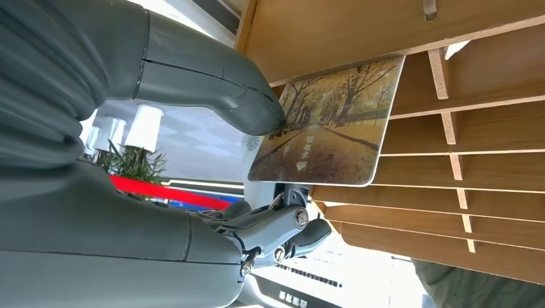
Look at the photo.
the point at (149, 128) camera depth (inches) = 111.4
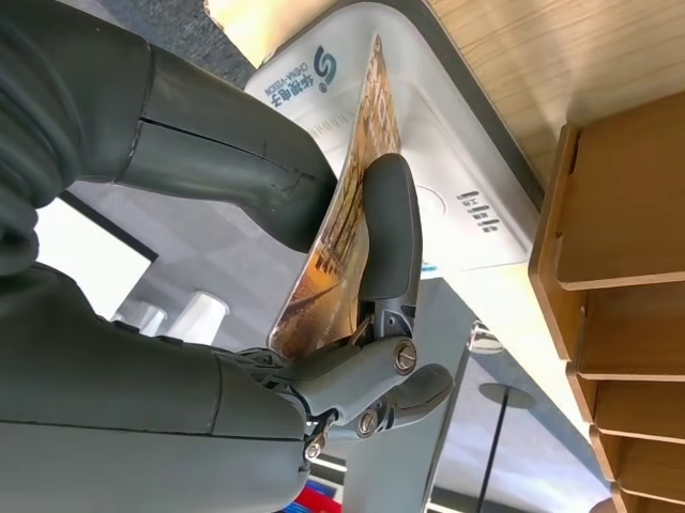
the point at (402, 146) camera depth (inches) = 6.7
